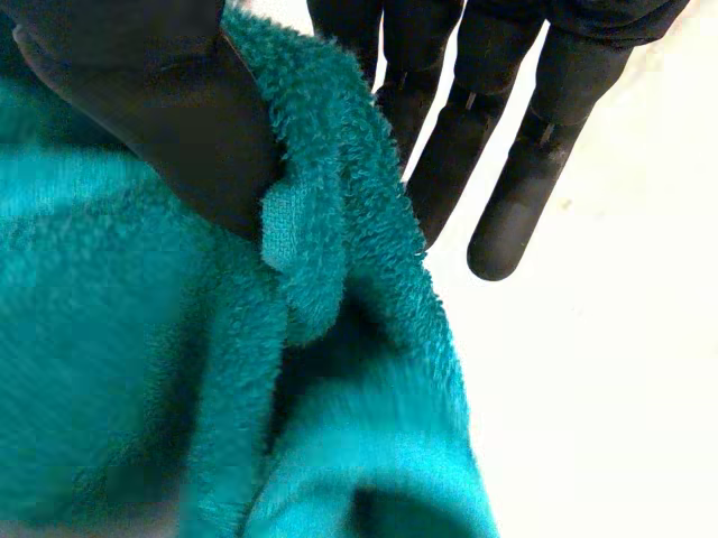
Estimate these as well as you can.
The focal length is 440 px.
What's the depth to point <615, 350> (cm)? Approx. 52.5 cm
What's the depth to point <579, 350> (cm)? Approx. 54.5 cm
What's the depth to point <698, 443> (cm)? Approx. 48.8 cm
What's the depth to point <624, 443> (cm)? Approx. 52.2 cm
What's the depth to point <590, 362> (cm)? Approx. 53.9 cm
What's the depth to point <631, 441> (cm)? Approx. 51.8 cm
